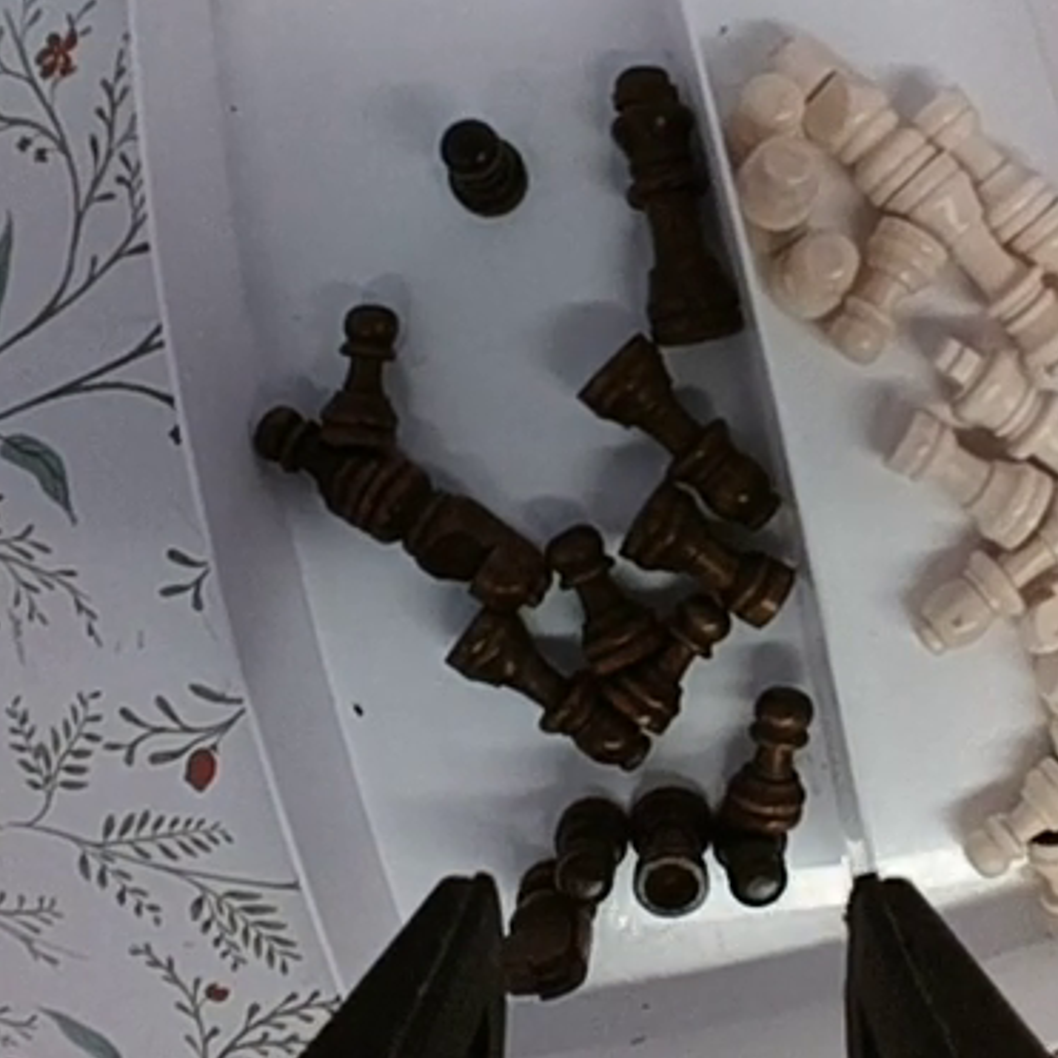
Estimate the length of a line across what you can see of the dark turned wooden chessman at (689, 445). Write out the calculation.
Physical span ~ 4.2 cm
Endpoints: (606, 362), (766, 522)
Span in the image = sqrt((766 - 606)**2 + (522 - 362)**2) = 226 px
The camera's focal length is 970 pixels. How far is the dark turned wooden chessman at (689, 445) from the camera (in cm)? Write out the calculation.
Depth = focal length * physical span / span in the image = 970 * 4.2 / 226 = 18.0 cm
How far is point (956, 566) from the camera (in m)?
0.191
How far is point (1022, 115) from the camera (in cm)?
19.2
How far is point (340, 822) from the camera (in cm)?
17.6
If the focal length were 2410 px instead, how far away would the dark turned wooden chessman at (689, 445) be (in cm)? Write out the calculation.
Depth = focal length * physical span / span in the image = 2410 * 4.2 / 226 = 44.8 cm
